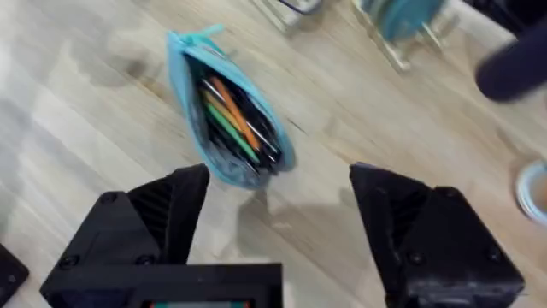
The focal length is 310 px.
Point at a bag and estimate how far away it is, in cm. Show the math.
Pixel: (194, 55)
Edge pixels: (175, 32), (266, 181)
Size in the image = sqrt((266 - 175)^2 + (181 - 32)^2) = 175 px
Real size ≈ 22.2 cm
Distance = focal length * real size / size in the image = 310 * 22.2 / 175 = 39.3 cm
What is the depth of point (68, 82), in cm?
46.2
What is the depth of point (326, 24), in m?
0.477
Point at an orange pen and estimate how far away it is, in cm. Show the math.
Pixel: (234, 110)
Edge pixels: (214, 76), (258, 150)
Size in the image = sqrt((258 - 214)^2 + (150 - 76)^2) = 86 px
Real size ≈ 11.3 cm
Distance = focal length * real size / size in the image = 310 * 11.3 / 86 = 40.7 cm
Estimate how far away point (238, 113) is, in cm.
40.4
